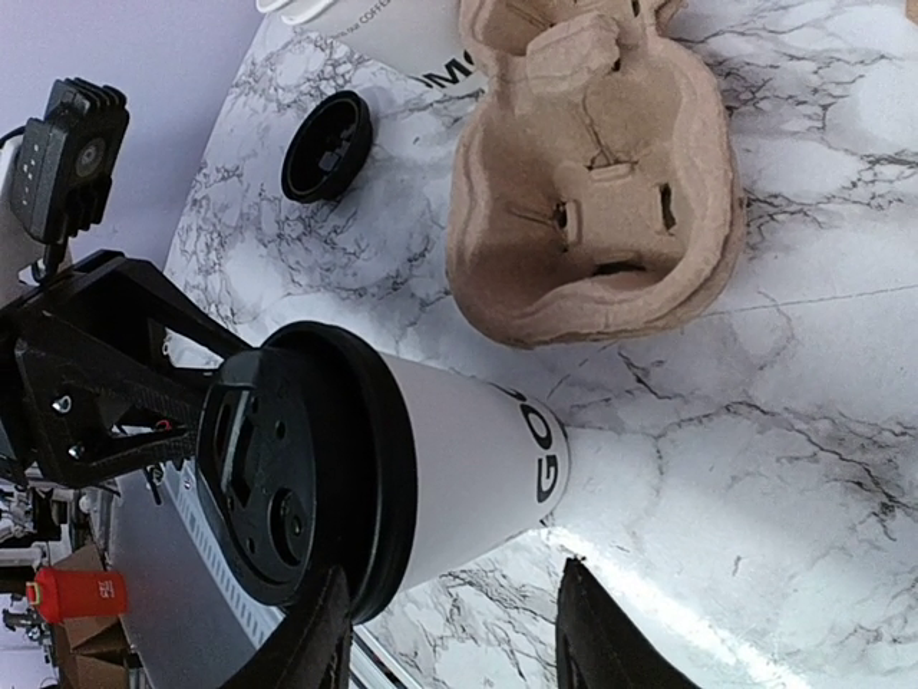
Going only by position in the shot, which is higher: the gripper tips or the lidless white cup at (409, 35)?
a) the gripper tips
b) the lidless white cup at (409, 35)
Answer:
b) the lidless white cup at (409, 35)
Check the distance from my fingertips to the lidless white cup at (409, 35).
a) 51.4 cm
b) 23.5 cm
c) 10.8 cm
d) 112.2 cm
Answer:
b) 23.5 cm
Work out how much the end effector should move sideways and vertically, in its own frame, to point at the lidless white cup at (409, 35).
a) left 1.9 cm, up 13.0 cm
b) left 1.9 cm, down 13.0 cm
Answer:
a) left 1.9 cm, up 13.0 cm
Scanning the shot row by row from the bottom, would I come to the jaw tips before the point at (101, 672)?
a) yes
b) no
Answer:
b) no
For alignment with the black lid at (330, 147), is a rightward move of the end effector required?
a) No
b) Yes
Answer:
a) No
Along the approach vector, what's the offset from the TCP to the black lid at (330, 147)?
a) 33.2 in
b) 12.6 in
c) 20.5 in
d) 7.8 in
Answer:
b) 12.6 in
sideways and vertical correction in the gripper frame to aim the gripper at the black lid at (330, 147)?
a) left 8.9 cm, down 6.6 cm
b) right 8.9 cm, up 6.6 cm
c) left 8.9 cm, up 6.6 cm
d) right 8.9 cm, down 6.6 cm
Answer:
c) left 8.9 cm, up 6.6 cm
